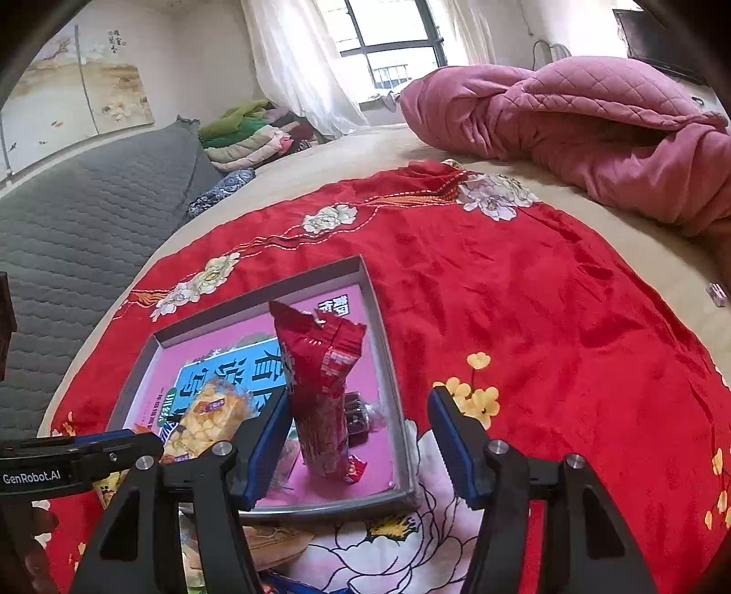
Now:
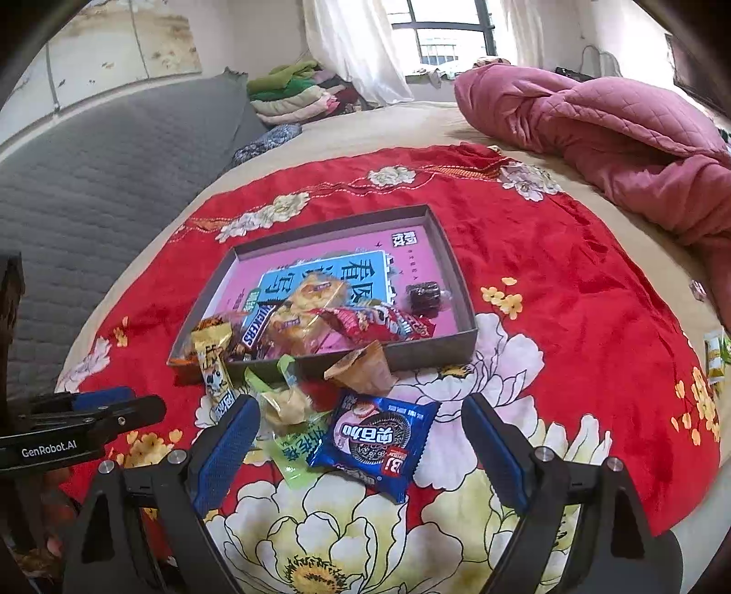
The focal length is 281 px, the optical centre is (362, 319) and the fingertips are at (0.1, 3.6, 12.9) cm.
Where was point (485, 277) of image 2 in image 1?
[441, 360]
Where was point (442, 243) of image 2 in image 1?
[375, 316]
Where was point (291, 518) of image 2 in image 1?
out of view
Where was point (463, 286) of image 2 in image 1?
[396, 395]
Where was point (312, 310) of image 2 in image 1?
[203, 441]
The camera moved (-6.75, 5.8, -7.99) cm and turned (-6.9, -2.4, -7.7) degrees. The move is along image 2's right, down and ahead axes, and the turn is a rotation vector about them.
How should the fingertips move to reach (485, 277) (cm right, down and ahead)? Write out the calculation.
In image 1: (441, 360)
Lens distortion: too large to triangulate
Estimated depth ≈ 27.0 cm
Right of the camera ≈ 12.8 cm
Down from the camera ≈ -4.4 cm
From the fingertips = (right, down, depth) - fingertips = (12.8, -4.4, 27.0) - (0.1, 3.6, 12.9) = (12.7, -8.0, 14.1) cm
Would the fingertips close on that exact spot? no
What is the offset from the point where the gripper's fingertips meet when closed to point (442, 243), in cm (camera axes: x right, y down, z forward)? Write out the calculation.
In image 1: (375, 316)
Lens distortion: too large to triangulate
Estimated depth ≈ 29.5 cm
Right of the camera ≈ 8.9 cm
Down from the camera ≈ -8.5 cm
From the fingertips = (right, down, depth) - fingertips = (8.9, -8.5, 29.5) - (0.1, 3.6, 12.9) = (8.8, -12.1, 16.6) cm
Would the fingertips close on that exact spot? no
